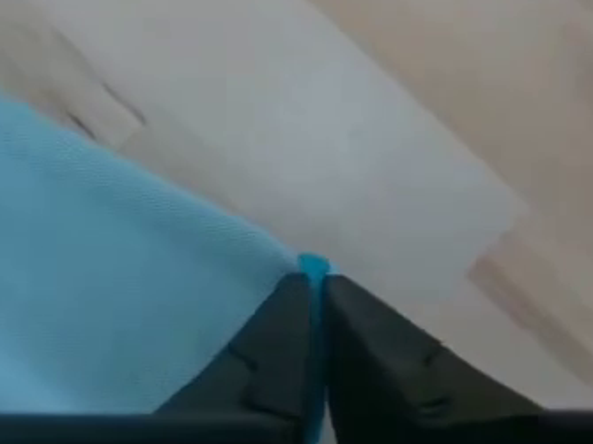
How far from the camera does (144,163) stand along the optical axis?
0.12m

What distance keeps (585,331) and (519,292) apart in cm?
1.5

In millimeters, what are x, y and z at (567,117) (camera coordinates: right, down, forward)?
(58, -22, 126)

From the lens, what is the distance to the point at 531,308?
122 millimetres

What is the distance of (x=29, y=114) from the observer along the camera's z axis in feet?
0.39

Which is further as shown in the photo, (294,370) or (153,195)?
(153,195)

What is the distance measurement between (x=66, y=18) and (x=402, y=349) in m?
0.10

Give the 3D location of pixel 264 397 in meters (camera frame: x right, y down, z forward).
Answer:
(-0.004, 0.019, 0.062)

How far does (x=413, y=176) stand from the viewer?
123mm

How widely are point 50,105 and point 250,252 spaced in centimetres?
5.5

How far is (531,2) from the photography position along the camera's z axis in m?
0.13

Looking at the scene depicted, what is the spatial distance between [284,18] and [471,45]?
0.04 meters

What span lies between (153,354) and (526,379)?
0.07m

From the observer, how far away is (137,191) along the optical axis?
0.12 m

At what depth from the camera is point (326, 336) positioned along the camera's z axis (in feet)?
0.31

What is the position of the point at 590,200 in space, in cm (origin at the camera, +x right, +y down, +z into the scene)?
(6.1, -0.5, 12.4)

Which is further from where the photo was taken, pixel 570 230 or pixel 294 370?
pixel 570 230

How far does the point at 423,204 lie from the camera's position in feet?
0.40

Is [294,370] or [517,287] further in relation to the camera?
[517,287]

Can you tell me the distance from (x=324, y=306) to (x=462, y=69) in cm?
6.4

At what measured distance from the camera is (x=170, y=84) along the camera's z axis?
0.403ft
